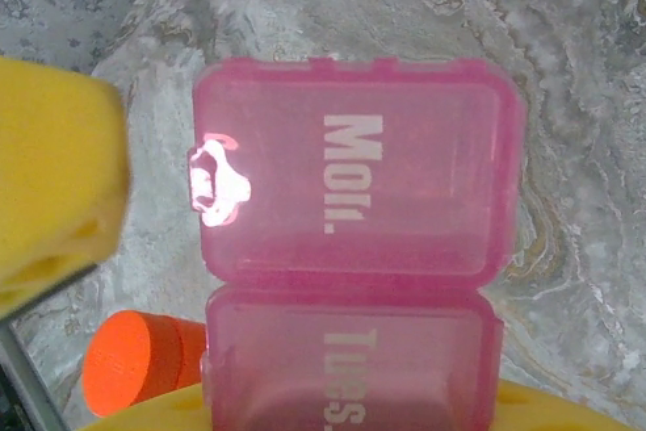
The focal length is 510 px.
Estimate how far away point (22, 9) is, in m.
0.598
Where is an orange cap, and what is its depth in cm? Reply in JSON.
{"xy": [133, 359], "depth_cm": 23.8}
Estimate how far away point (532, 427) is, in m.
0.071
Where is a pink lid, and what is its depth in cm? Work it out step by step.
Location: (340, 381)
Endpoints: (204, 378), (495, 385)
Apparent size = sqrt((495 - 204)**2 + (385 - 378)**2) = 291 px
Real size ~ 4.0 cm
Distance from the camera = focal length * real size / apparent size = 510 * 4.0 / 291 = 7.0 cm
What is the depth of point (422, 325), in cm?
6.8
